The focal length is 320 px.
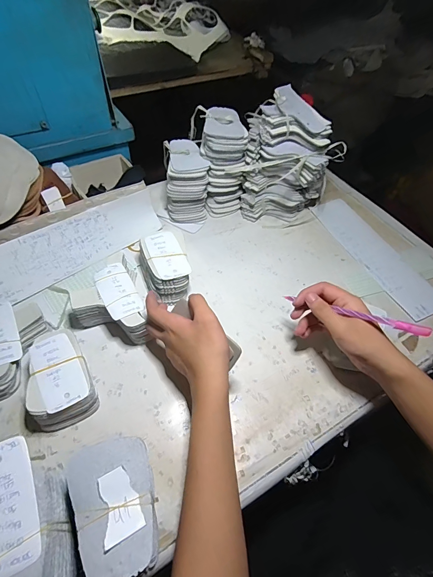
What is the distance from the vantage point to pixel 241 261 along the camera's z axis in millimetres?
614

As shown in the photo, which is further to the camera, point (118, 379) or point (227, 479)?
point (118, 379)

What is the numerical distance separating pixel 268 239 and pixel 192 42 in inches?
22.43

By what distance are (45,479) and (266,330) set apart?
0.347 metres

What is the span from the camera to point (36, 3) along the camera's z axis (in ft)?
1.428

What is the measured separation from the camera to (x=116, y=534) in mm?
271

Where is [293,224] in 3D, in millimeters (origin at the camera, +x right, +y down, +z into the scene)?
(166, -139, 686)

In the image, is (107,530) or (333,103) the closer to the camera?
(107,530)

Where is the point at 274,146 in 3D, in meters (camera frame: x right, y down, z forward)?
(0.107, -0.263, 0.589)

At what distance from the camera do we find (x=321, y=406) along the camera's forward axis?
1.470ft

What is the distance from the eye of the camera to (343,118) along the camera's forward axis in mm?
1647

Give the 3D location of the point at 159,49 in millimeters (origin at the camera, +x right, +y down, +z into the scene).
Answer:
(-134, -565, 756)

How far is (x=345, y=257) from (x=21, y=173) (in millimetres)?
583

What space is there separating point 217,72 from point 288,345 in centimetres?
70.0

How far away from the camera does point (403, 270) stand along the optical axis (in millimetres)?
614

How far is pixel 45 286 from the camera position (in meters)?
0.541

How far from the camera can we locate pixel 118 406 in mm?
439

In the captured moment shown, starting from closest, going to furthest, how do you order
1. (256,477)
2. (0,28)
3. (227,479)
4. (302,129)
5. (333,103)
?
(227,479), (256,477), (0,28), (302,129), (333,103)

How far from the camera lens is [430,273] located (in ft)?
2.035

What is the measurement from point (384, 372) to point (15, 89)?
661 millimetres

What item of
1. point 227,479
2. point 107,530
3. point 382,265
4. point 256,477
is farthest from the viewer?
point 382,265

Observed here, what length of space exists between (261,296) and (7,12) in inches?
21.25

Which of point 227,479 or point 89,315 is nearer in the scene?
point 227,479
